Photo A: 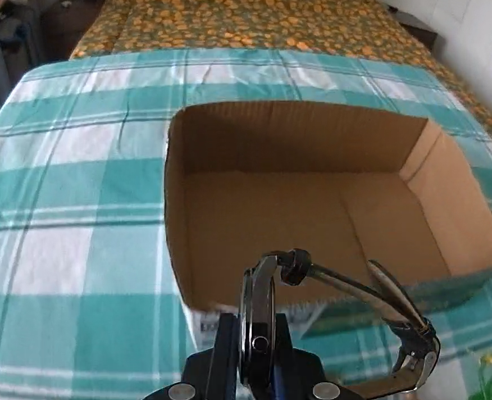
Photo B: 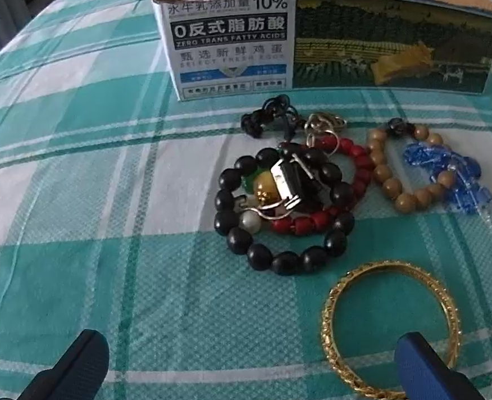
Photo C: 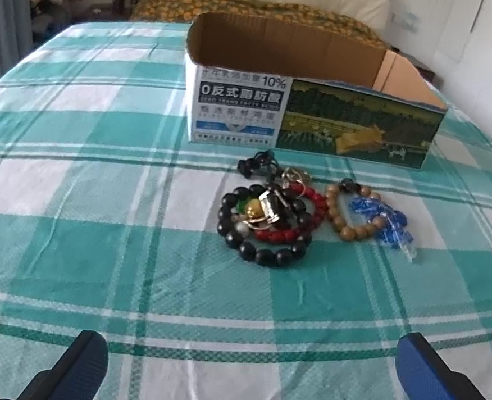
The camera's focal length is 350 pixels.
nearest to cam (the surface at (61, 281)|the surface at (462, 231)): The surface at (61, 281).
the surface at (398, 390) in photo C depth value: 173 millimeters.
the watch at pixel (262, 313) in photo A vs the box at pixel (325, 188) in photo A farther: The box.
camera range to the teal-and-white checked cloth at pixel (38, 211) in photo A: 332 millimeters.
